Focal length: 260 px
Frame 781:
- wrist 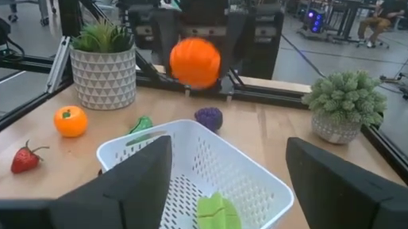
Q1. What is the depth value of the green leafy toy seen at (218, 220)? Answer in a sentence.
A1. The range from the camera to the green leafy toy seen at (218, 220) is 0.29 meters.

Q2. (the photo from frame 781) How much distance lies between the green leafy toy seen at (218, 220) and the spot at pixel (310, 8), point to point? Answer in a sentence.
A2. The 3D distance between the green leafy toy seen at (218, 220) and the spot at pixel (310, 8) comes to 5.15 meters.

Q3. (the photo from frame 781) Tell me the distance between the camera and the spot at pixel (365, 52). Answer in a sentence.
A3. In camera coordinates, the spot at pixel (365, 52) has a depth of 4.68 meters.

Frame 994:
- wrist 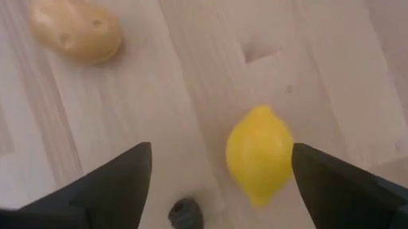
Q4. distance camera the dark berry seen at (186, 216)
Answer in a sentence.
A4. From where the picture was taken, the dark berry seen at (186, 216) is about 0.17 meters away.

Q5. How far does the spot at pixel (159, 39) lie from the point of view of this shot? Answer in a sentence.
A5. Measured from the camera, the spot at pixel (159, 39) is 0.19 meters away.

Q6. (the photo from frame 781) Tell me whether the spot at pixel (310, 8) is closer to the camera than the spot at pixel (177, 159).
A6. No.

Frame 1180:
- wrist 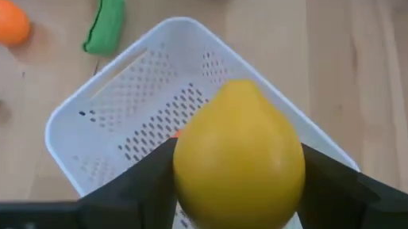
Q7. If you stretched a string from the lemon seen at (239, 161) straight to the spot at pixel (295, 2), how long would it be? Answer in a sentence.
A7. The spot at pixel (295, 2) lies at a distance from the lemon seen at (239, 161) of about 0.29 meters.

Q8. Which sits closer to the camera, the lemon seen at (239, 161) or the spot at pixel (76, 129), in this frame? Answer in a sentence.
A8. Between the lemon seen at (239, 161) and the spot at pixel (76, 129), the one more in the foreground is the lemon seen at (239, 161).

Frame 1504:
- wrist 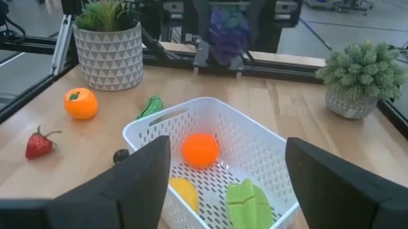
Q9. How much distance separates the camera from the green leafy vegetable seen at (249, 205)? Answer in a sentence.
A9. The green leafy vegetable seen at (249, 205) is at a depth of 0.28 meters.

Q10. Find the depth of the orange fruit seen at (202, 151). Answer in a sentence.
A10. By my estimate, the orange fruit seen at (202, 151) is 0.36 meters from the camera.

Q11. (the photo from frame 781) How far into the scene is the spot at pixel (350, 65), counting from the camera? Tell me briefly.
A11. The spot at pixel (350, 65) sits 4.04 meters from the camera.

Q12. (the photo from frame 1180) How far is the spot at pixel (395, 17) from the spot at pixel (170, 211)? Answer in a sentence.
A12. The segment joining the spot at pixel (395, 17) and the spot at pixel (170, 211) has a length of 0.34 meters.

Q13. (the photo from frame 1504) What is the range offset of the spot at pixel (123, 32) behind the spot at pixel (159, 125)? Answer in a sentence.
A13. The spot at pixel (123, 32) sits deeper in the scene than the spot at pixel (159, 125), by 0.14 meters.

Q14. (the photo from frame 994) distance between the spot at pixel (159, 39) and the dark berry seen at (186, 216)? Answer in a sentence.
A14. The distance from the spot at pixel (159, 39) to the dark berry seen at (186, 216) is 0.13 meters.

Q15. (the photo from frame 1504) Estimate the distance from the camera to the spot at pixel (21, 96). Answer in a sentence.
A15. The estimated depth of the spot at pixel (21, 96) from the camera is 0.50 meters.

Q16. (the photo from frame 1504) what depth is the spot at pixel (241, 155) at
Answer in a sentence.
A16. The estimated depth of the spot at pixel (241, 155) from the camera is 0.36 meters.

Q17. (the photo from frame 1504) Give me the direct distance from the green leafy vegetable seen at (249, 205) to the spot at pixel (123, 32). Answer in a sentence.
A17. The 3D distance between the green leafy vegetable seen at (249, 205) and the spot at pixel (123, 32) comes to 0.39 meters.

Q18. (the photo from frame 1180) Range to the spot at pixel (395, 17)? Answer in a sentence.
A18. The distance between the lens and the spot at pixel (395, 17) is 0.29 meters.

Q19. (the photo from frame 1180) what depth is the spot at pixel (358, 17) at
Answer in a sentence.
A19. Relative to the camera, the spot at pixel (358, 17) sits at a depth of 0.30 meters.

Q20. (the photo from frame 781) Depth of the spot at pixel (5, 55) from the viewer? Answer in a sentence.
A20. By my estimate, the spot at pixel (5, 55) is 0.72 meters from the camera.

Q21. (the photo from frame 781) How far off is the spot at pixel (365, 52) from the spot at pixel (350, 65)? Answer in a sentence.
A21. Measured point to point, the spot at pixel (350, 65) and the spot at pixel (365, 52) are 0.98 meters apart.

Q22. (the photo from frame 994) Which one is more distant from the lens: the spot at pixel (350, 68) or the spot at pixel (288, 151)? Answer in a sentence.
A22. In terms of distance to the camera, between the spot at pixel (350, 68) and the spot at pixel (288, 151) the larger belongs to the spot at pixel (350, 68).

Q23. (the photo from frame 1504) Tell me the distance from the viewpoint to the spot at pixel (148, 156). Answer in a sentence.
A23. Measured from the camera, the spot at pixel (148, 156) is 0.08 meters away.

